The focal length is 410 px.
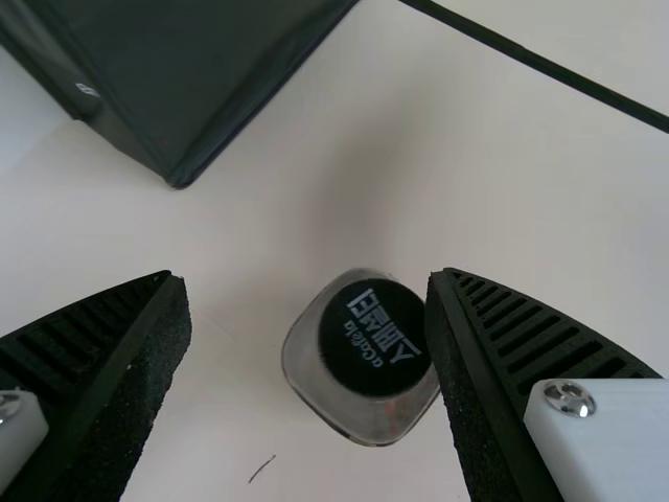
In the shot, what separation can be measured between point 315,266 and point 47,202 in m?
0.226

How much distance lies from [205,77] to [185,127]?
0.131 ft

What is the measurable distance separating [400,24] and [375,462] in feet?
1.225

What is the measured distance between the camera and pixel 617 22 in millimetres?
384

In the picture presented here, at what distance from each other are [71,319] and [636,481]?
0.352 ft

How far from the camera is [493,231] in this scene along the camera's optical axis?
1.033 feet

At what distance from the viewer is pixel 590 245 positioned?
12.20 inches

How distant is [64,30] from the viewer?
211 millimetres

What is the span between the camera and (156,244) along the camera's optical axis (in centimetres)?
31.6

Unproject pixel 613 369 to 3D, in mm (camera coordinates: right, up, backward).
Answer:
(54, -24, -79)

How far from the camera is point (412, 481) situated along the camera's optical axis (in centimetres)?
25.9

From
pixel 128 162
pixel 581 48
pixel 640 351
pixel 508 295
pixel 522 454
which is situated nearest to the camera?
pixel 522 454

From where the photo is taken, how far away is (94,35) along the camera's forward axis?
22.1 cm

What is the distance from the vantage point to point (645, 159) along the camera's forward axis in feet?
1.094

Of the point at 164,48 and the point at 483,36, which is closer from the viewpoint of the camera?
the point at 164,48

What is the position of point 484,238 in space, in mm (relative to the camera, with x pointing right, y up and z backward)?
(115, 4, -313)

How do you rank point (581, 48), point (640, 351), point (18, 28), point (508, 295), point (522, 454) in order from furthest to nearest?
point (581, 48) → point (640, 351) → point (18, 28) → point (508, 295) → point (522, 454)

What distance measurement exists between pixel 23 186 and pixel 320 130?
0.824ft

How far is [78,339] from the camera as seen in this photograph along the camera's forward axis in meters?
0.086

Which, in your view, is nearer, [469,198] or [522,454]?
[522,454]

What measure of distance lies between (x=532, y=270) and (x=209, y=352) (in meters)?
0.244

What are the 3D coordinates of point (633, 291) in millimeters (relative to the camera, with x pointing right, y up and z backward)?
(221, -34, -297)

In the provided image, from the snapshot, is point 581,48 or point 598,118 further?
point 581,48
